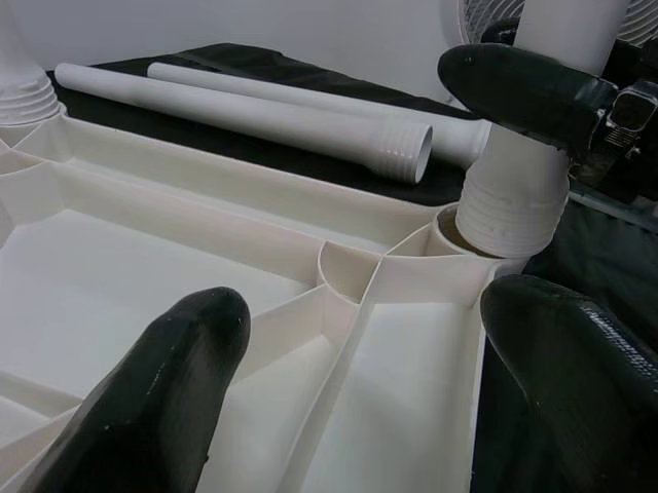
What's the 3D distance the point at <617, 376> to the point at <236, 224>? Report lengths in cm. Format: JSON
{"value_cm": 20.5}
depth of the point at <209, 369>
Report lengths in cm. Format: JSON
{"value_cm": 7.7}
Which is the far one, the point at <203, 247> or the point at <226, 355>? Format: JSON
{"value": "point at <203, 247>"}
Which one is more distant from the lens: the point at <617, 376> or the point at <407, 325>? Format: JSON
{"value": "point at <407, 325>"}
